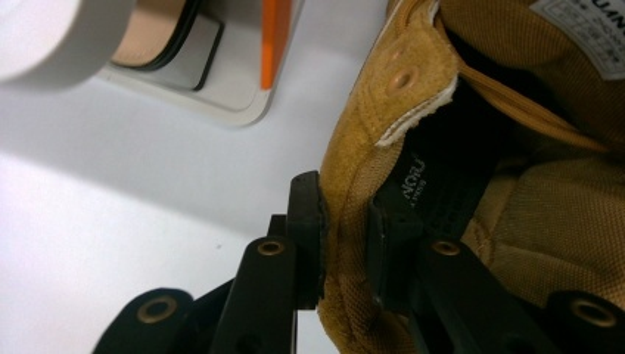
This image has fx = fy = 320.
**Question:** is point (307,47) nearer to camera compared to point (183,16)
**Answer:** nope

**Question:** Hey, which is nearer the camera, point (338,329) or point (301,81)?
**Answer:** It's point (338,329).

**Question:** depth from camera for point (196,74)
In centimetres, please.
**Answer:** It's roughly 20.5cm from the lens.

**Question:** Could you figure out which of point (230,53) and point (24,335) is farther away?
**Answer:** Point (24,335), it's more distant.

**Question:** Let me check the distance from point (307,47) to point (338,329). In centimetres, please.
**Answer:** 18.4cm

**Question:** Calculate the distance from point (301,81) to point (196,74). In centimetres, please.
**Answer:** About 6.9cm, straight-line.

